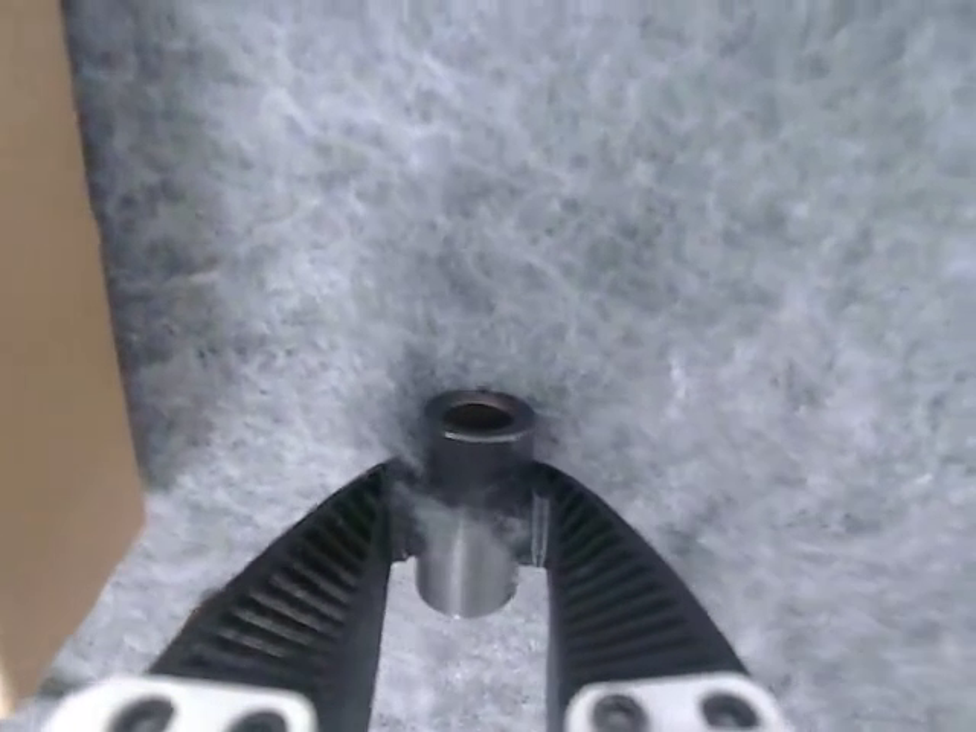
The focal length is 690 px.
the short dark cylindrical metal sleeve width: 1.5cm
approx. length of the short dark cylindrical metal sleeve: 3.6cm
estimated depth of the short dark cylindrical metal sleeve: 10.4cm
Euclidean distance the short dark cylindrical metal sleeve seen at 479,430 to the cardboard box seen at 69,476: 5.7cm
